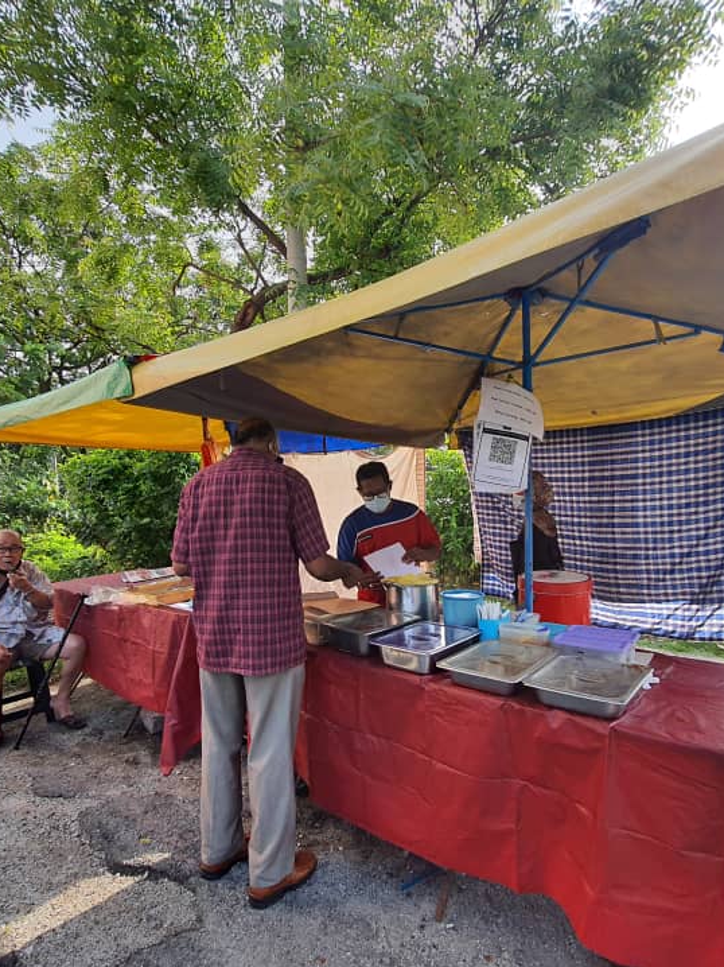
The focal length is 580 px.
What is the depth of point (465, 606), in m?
2.76
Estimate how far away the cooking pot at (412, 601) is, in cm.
289.5
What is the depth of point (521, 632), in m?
2.51
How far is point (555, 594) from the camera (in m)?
2.86
